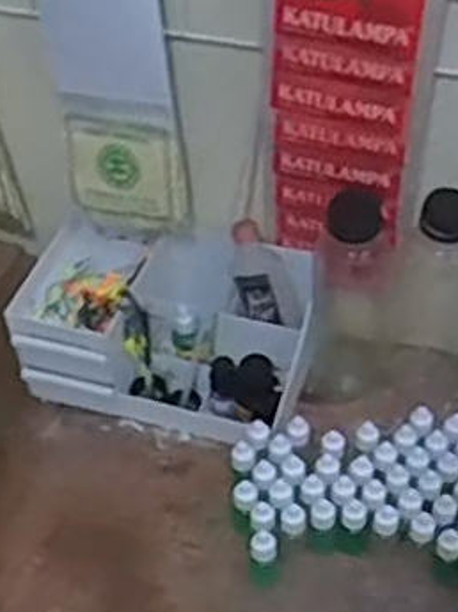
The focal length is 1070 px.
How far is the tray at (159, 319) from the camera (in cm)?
89.4
